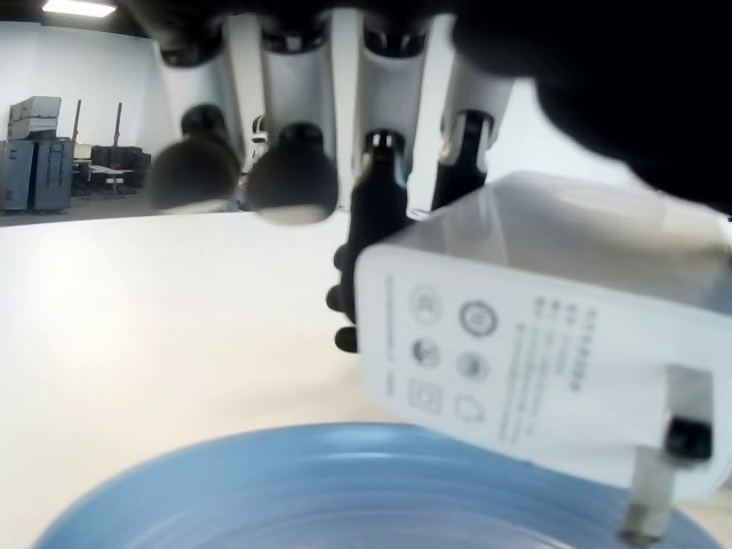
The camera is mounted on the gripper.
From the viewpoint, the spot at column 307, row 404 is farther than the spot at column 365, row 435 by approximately 6.0 cm.
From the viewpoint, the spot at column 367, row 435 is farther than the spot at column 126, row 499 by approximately 4.6 cm.
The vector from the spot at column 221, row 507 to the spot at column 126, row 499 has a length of 2.8 cm.
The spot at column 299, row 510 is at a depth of 12.3 cm.
